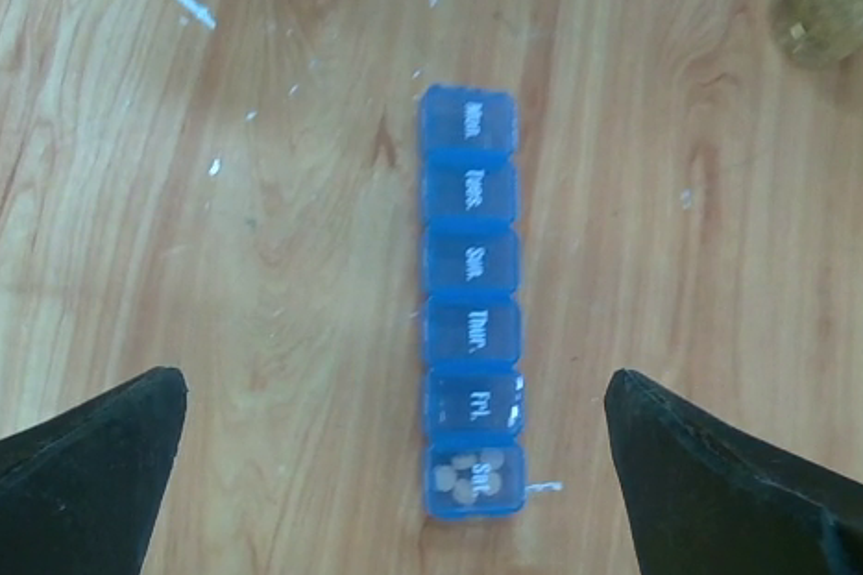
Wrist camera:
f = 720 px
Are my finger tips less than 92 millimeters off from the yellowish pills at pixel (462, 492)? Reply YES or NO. NO.
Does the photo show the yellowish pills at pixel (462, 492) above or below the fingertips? Below.
